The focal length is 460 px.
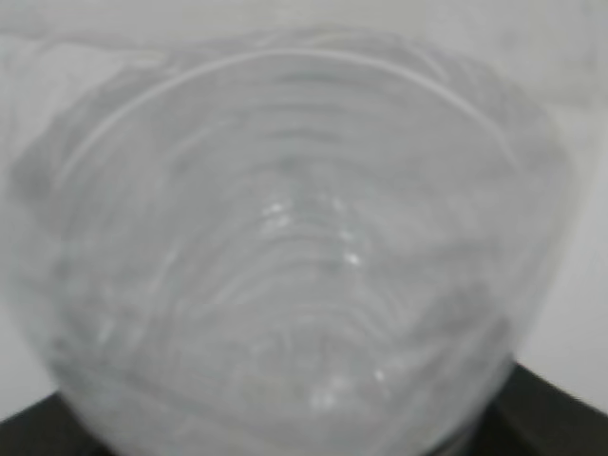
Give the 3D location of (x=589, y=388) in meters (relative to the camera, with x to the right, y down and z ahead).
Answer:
(0.102, 0.064, 0.169)

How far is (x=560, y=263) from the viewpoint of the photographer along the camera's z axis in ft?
0.70

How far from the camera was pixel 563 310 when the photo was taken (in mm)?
195

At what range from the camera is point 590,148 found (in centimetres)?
27.2

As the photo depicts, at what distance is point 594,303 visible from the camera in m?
0.20

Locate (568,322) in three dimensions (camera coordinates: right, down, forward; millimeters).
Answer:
(106, 45, 190)

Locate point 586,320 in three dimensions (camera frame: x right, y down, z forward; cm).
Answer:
(11.3, 4.4, 19.0)

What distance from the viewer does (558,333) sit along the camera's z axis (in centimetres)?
18.6

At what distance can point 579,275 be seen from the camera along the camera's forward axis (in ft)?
0.68

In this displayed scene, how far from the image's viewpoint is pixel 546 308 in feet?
0.64

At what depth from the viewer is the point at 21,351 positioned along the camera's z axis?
19.8cm

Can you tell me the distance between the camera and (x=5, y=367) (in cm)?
19.3
